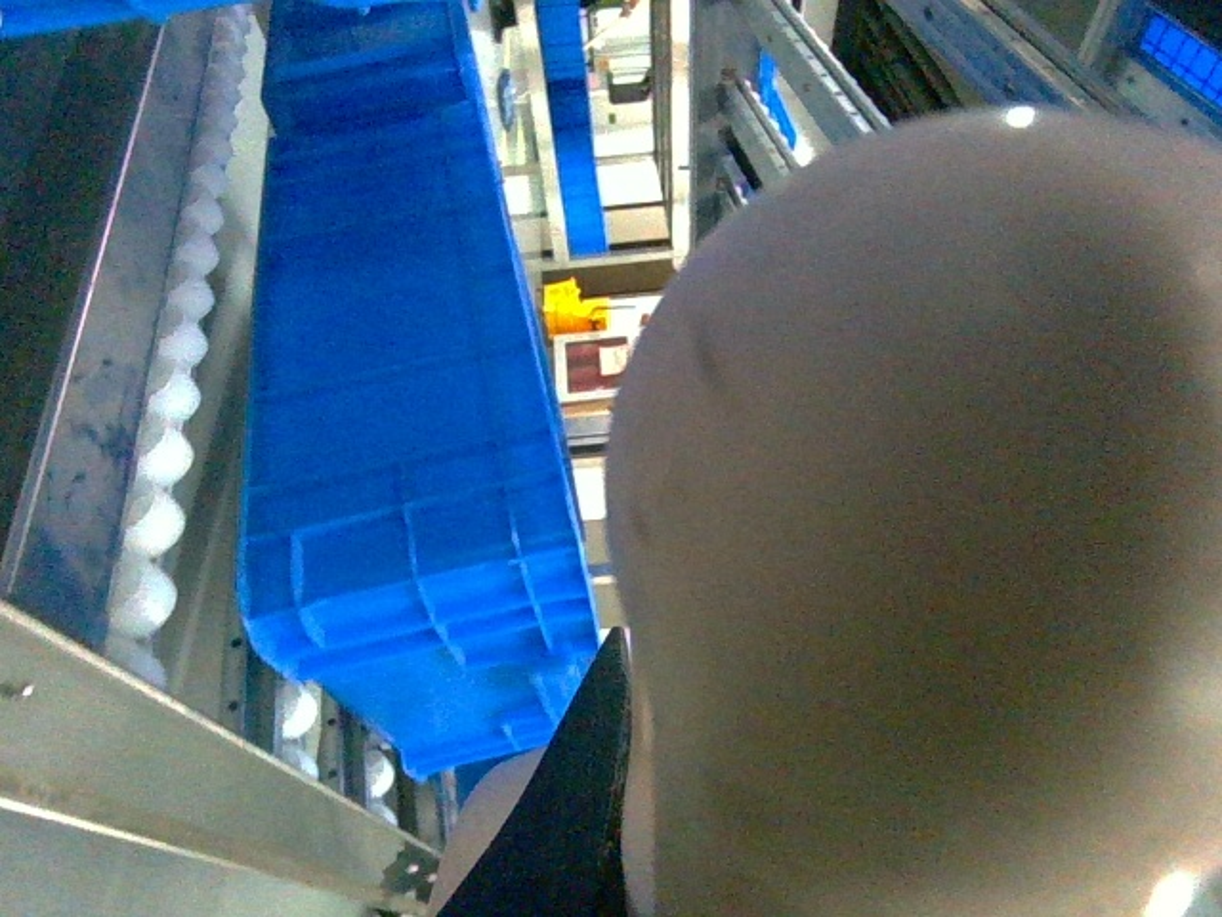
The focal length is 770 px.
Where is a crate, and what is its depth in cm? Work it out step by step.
Location: (403, 423)
Edge pixels: (248, 407), (542, 354)
Span in the image = sqrt((542 - 248)^2 + (407 - 354)^2) = 299 px
Actual span ≈ 15.3 cm
Depth = focal length * actual span / span in the image = 770 * 15.3 / 299 = 39.4 cm
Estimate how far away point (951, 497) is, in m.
0.051
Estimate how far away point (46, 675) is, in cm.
22.5
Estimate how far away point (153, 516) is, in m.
0.365
